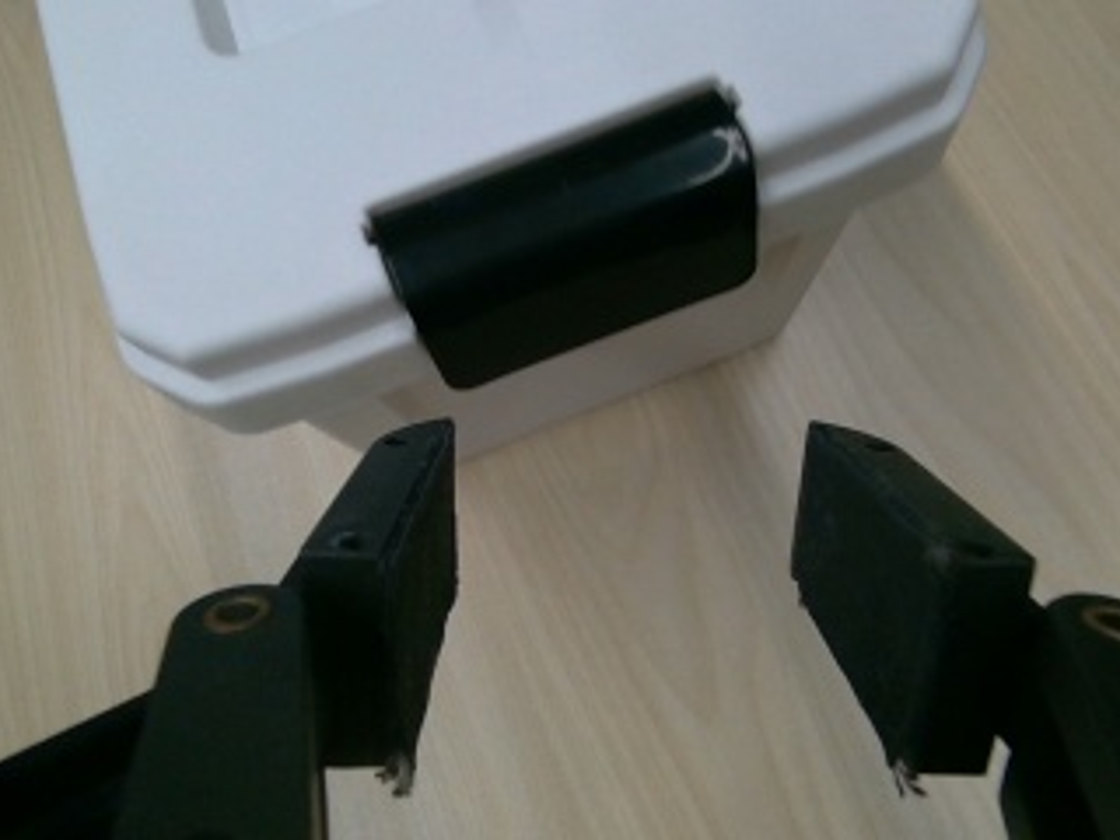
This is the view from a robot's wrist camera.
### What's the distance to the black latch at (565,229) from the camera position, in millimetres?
135 mm

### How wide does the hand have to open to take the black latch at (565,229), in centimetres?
3.7 cm

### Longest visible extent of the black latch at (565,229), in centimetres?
6.7 cm

